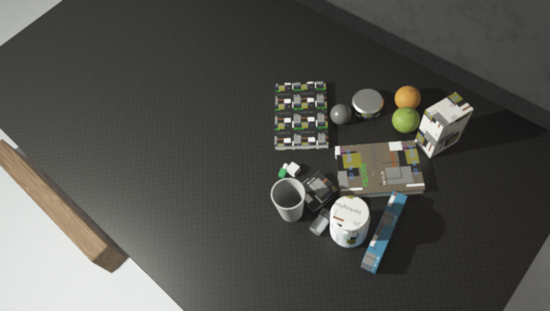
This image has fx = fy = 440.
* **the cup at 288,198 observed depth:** 43 inches
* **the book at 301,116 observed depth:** 48 inches
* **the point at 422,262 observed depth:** 40 inches
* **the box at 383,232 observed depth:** 40 inches
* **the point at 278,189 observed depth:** 41 inches
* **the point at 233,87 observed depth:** 52 inches
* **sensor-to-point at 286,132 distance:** 47 inches
